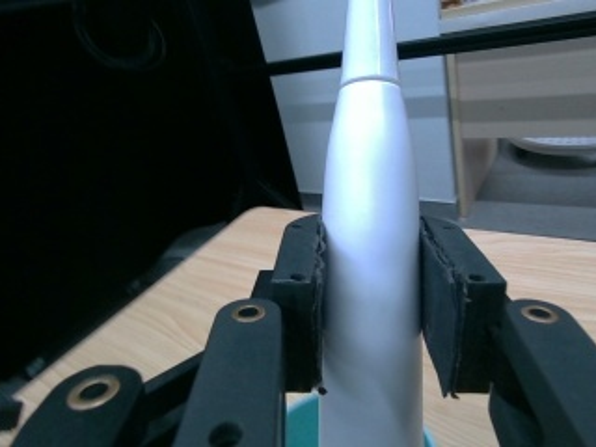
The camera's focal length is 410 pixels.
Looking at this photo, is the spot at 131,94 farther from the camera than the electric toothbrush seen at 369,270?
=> yes
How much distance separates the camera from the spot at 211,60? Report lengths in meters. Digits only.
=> 1.217
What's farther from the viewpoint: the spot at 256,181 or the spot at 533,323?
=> spot at 256,181
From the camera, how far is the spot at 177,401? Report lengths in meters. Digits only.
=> 0.068
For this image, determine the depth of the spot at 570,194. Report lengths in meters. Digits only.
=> 1.404
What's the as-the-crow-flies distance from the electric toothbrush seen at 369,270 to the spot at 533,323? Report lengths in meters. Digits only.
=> 0.035
